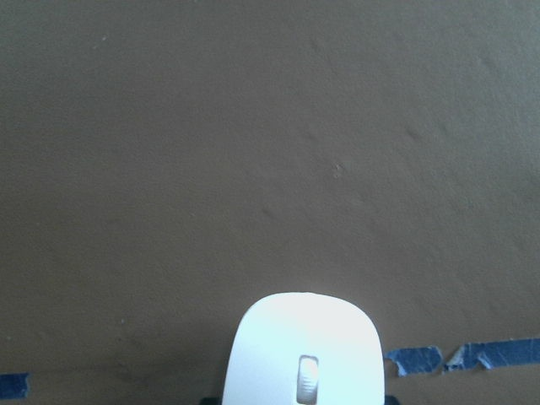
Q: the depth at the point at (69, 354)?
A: 15.7 cm
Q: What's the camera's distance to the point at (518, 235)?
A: 15.9 cm
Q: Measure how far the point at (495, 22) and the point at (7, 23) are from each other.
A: 20.7 cm
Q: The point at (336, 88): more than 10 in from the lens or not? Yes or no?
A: No
